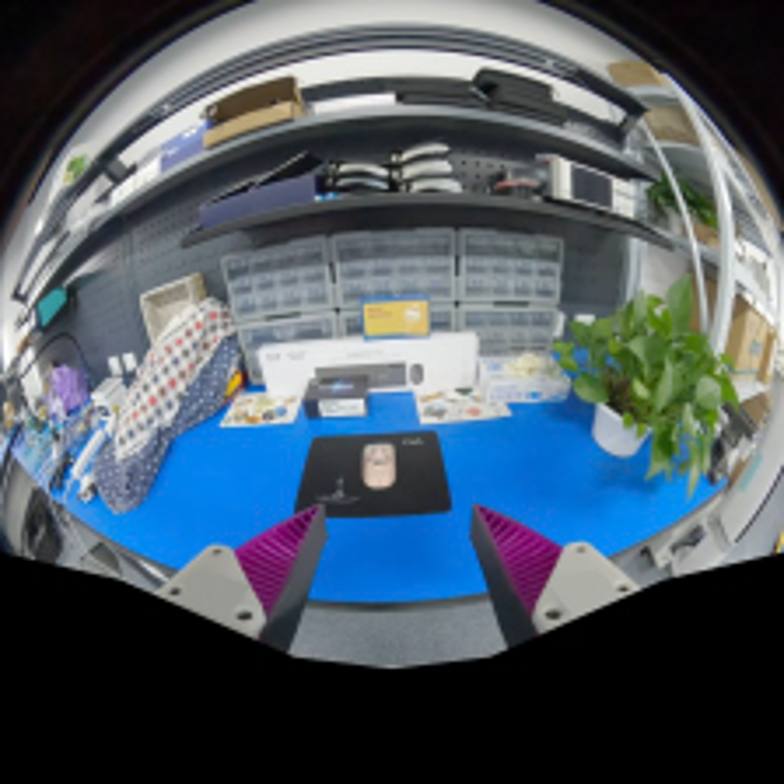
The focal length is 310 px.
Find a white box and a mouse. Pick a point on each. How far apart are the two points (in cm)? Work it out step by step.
White box: at (442, 362), depth ≈ 72.6 cm
Mouse: at (379, 467), depth ≈ 52.3 cm
Gap in the image plane ≈ 24.7 cm
Depth gap = 72.6 - 52.3 = 20.3 cm
Total distance = sqrt(gap in the image plane^2 + depth gap^2) = sqrt(24.7^2 + 20.3^2) = 32.0 cm
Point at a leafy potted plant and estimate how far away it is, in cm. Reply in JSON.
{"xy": [645, 372], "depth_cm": 39.3}
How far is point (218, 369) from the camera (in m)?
0.721
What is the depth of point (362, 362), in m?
0.727
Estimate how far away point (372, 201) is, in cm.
47.1
